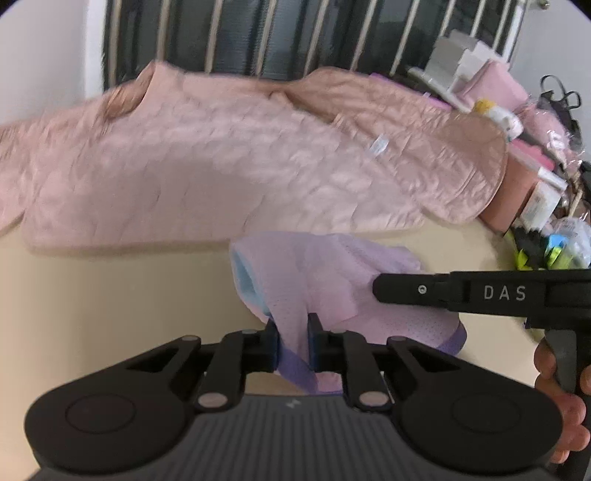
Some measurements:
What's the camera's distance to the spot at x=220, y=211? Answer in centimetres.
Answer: 27.8 centimetres
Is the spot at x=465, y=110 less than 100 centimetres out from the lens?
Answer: yes
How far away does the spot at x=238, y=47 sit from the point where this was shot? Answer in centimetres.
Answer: 61.6 centimetres
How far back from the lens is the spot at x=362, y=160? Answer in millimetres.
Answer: 438 millimetres
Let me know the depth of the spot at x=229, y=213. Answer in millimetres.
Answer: 278 millimetres
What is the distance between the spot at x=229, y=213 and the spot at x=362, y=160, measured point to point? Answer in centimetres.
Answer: 26.6 centimetres
